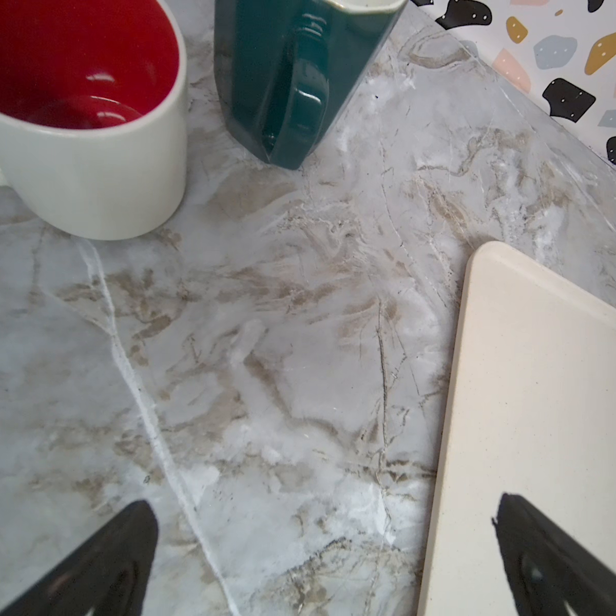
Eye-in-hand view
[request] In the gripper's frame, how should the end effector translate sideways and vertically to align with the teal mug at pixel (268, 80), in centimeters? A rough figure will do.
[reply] Left 3 cm and up 11 cm
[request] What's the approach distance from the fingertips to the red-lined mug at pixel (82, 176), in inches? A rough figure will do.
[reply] 3 in
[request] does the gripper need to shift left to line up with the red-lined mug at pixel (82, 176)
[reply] Yes
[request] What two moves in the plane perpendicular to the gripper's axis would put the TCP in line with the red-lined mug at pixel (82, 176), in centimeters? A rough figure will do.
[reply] Left 9 cm and up 7 cm
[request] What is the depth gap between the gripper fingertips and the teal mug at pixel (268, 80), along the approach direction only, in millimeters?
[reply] 131 mm
